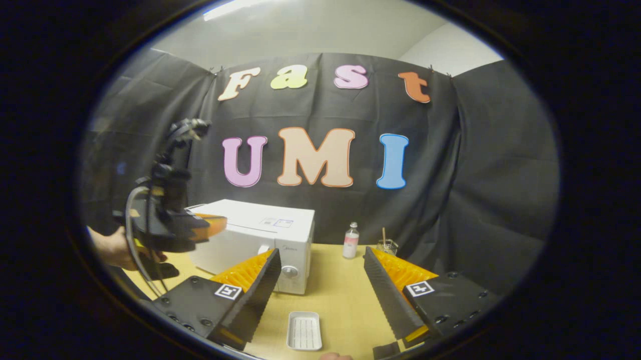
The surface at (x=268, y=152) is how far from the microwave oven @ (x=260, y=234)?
about 54.2 cm

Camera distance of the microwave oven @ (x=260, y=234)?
about 36.3 cm

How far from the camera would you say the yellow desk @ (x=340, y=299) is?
about 37.5 cm

